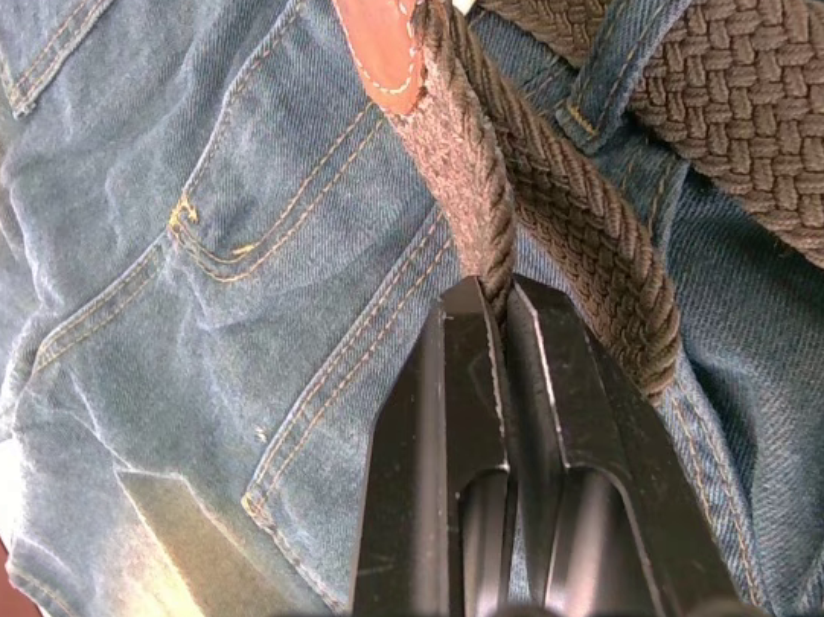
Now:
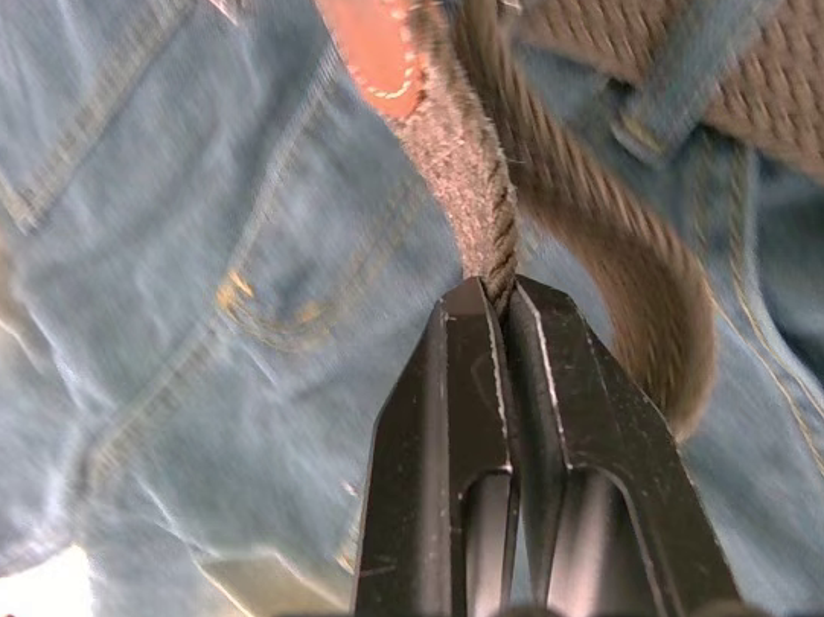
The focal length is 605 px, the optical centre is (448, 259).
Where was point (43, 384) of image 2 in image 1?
[17, 272]
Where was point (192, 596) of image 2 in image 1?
[116, 504]
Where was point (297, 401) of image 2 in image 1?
[224, 333]
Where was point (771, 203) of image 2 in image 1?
[694, 214]
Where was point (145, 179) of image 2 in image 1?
[122, 83]
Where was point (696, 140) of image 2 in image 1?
[625, 129]
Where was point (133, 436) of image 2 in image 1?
[72, 334]
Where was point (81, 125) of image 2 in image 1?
[74, 18]
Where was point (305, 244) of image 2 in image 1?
[246, 176]
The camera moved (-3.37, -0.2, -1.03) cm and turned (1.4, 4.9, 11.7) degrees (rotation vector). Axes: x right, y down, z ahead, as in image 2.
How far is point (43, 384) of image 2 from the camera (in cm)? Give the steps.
Same point in image 1: (17, 272)
Lens distortion: too large to triangulate
Depth by eye ≈ 24.8 cm
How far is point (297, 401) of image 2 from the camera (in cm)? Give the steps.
Same point in image 1: (224, 333)
Lens distortion: small
Without the rotation = (224, 333) rotated by (-1.4, -4.9, -11.7) degrees = (185, 402)
Parallax in x = 185 − 297 = -112 px
Pixels from centre = 185 − 448 = -263 px
Depth = (focal length × move right − pixels from centre × move ahead) / parallax = (605 × (-3.37) − (-263) × (-1.03)) / (-112) = (-2038.85 − 270.89) / (-112) = -2309.74 / (-112) = 20.6 cm
